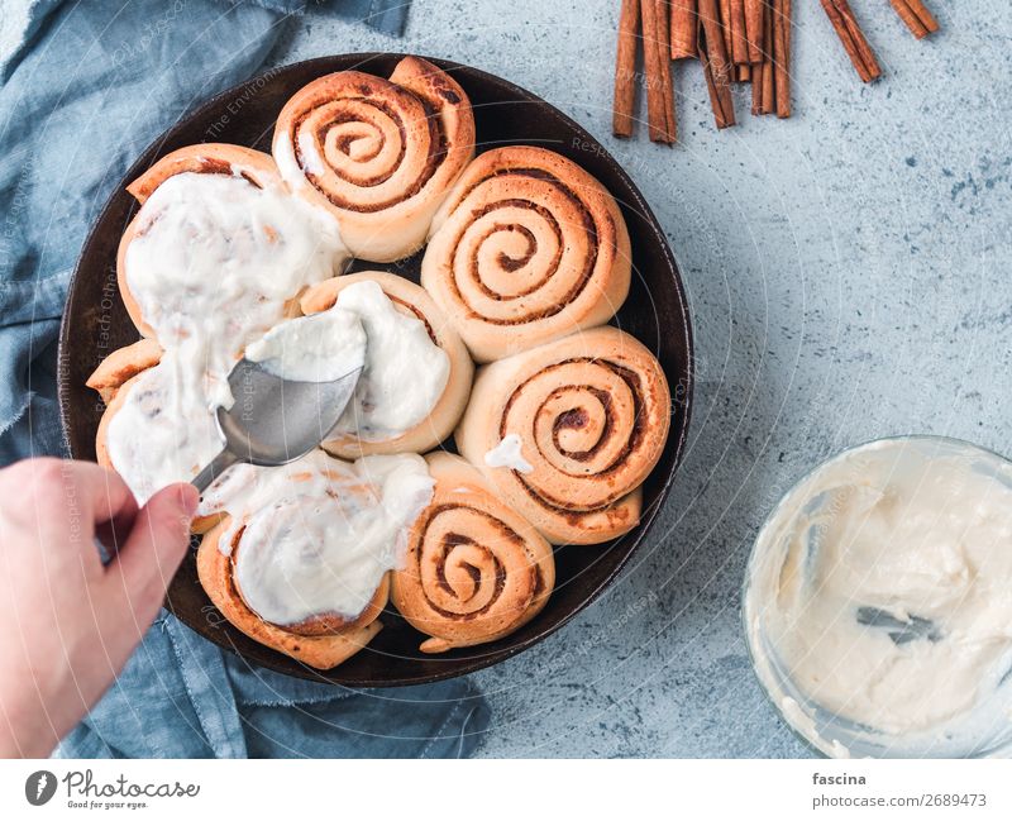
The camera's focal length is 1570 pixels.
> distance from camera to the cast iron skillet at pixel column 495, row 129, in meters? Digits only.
0.663
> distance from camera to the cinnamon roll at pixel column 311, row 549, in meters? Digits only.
0.622
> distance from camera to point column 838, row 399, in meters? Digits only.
0.693
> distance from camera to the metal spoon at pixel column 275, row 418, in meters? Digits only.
0.614
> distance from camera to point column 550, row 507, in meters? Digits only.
0.629
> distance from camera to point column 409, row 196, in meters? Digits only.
0.634
